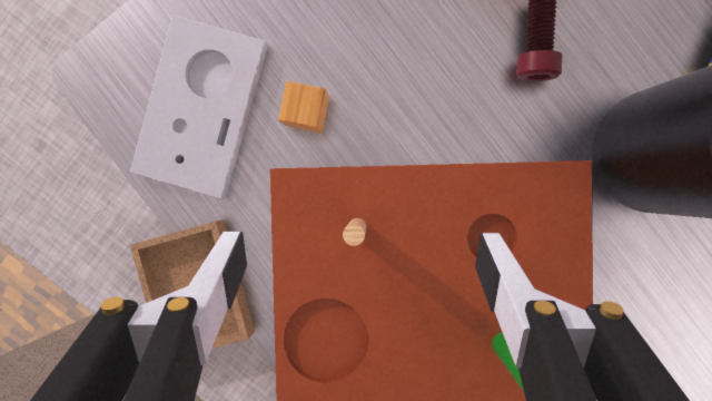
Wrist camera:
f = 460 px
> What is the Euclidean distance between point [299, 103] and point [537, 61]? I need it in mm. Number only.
138
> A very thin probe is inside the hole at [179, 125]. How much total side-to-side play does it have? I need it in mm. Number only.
9
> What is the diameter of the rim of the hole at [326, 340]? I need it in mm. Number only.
54
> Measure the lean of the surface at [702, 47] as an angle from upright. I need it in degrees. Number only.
90
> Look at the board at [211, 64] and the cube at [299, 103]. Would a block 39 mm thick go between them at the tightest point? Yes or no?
no
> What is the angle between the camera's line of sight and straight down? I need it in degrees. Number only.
3
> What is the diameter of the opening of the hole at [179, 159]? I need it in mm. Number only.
6
